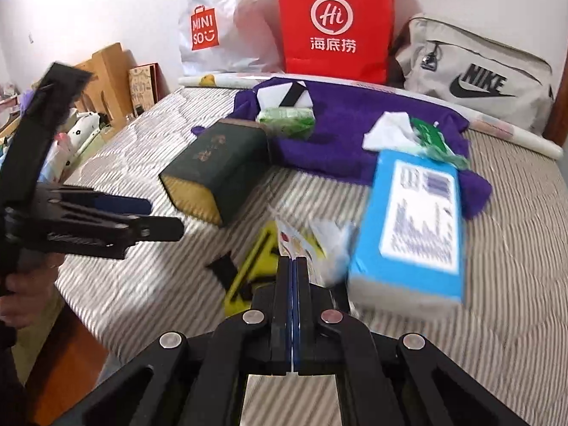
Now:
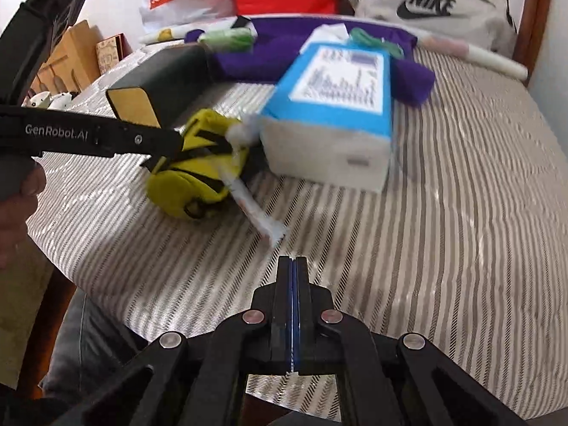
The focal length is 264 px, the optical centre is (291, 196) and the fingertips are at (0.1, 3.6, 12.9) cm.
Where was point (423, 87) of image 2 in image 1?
[479, 201]
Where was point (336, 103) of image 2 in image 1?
[422, 261]
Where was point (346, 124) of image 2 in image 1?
[430, 287]
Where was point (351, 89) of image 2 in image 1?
[432, 239]
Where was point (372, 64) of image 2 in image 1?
[446, 193]
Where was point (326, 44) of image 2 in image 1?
[400, 157]
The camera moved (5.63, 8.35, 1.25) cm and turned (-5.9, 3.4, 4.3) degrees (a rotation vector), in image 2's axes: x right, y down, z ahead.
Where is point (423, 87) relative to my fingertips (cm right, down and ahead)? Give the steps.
Same point in image 1: (479, 201)
Lens distortion: too large to triangulate
Depth ≈ 24.2 cm
Right of the camera ≈ 14.3 cm
Down from the camera ≈ -11.8 cm
Offset = (right, down, depth) − fingertips = (14.3, -11.8, 24.2) − (0.1, 3.6, 12.9) = (14.2, -15.4, 11.3) cm
Is that point where the fingertips would close? no
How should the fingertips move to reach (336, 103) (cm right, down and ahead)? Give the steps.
Same point in image 1: (422, 261)
Lens distortion: too large to triangulate
Depth ≈ 16.6 cm
Right of the camera ≈ 3.0 cm
Down from the camera ≈ -6.2 cm
Offset = (right, down, depth) − fingertips = (3.0, -6.2, 16.6) − (0.1, 3.6, 12.9) = (2.9, -9.8, 3.7) cm
Is that point where the fingertips would close? no
